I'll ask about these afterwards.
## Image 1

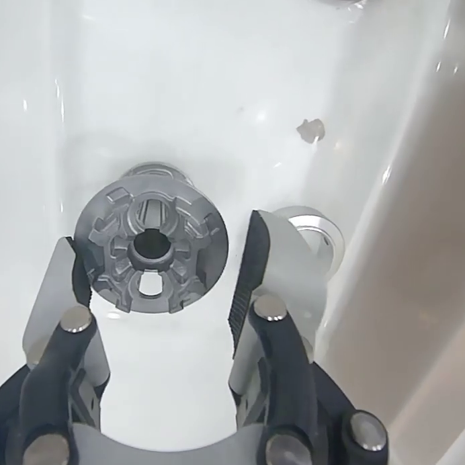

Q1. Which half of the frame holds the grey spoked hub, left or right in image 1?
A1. Left

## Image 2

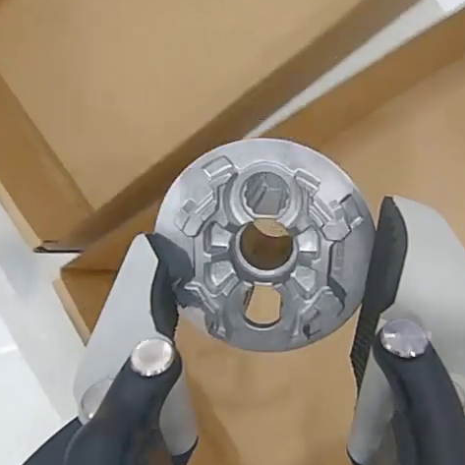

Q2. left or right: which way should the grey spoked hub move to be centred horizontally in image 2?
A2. Left

